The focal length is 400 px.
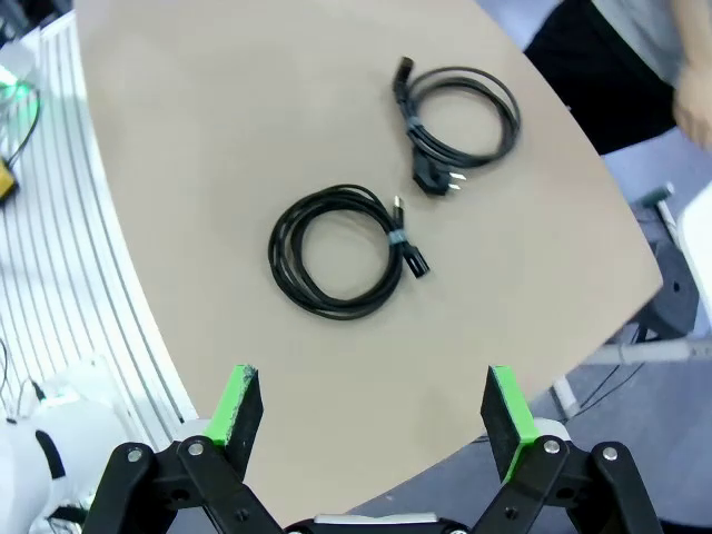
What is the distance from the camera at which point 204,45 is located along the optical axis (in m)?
0.46

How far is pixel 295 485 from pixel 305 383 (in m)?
0.11

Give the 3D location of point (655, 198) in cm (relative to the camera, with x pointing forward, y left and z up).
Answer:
(140.9, -131.9, 34.1)

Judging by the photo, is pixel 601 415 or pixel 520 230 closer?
pixel 520 230

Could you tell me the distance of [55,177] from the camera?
0.55 m

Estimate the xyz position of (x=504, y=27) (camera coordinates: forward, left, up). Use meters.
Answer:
(1.680, -0.749, 1.266)

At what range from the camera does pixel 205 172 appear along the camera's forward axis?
422 mm

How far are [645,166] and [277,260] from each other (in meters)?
1.96

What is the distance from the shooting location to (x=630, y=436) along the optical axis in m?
1.27

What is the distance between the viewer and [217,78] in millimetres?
449

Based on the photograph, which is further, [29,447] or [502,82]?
[502,82]

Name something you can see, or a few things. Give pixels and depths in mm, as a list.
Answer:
- table (199, 110): 438 mm

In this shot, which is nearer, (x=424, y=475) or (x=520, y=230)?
(x=520, y=230)

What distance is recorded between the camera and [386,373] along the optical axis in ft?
1.31

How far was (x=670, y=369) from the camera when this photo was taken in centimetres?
134.2

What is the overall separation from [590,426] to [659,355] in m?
0.67

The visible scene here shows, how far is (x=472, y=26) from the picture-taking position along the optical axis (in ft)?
1.65

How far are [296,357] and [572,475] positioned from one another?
1.087 feet
